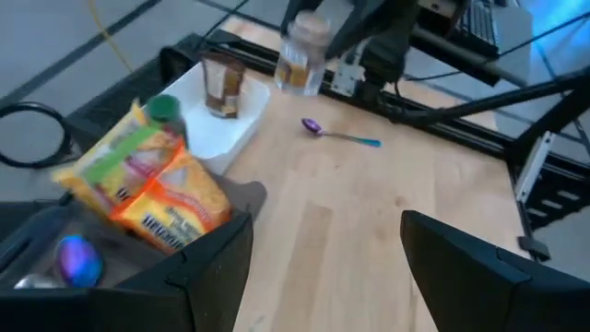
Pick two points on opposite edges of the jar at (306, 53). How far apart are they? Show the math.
True size ≈ 3.6 cm
Edges: (281, 47), (325, 58)
Size in pixels = √((325 − 281)² + (58 − 47)²) = 45 px
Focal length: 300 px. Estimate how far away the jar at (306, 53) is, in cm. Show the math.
Depth = focal length × true size ÷ size in pixels = 300 × 3.6 ÷ 45 = 24.0 cm
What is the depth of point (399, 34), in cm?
55.2
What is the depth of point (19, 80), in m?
1.57
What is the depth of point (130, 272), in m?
0.37
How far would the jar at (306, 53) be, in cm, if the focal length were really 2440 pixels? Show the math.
Depth = focal length × true size ÷ size in pixels = 2440 × 3.6 ÷ 45 = 195.2 cm
